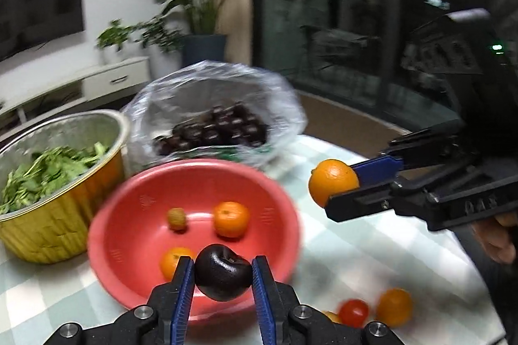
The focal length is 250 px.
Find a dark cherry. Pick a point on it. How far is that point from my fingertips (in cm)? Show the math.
Where the fingertips would meet: at (221, 267), depth ~ 13.1 cm
Dark cherry: at (223, 274), depth ~ 11.6 cm
Forward = object depth - fingertip depth = 11.6 - 13.1 = -1.5 cm
Right of the fingertips ~ 0.1 cm
Down from the fingertips ~ 0.0 cm
Straight-line distance = sqrt(forward**2 + right**2 + down**2) = sqrt((-1.5)**2 + 0.1**2 + 0.0**2) = 1.5 cm
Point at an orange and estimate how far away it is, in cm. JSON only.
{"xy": [332, 182], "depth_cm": 16.0}
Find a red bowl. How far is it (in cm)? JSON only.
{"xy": [132, 233], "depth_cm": 26.4}
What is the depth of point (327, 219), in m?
0.306
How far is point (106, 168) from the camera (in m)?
0.245
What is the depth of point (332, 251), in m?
0.267
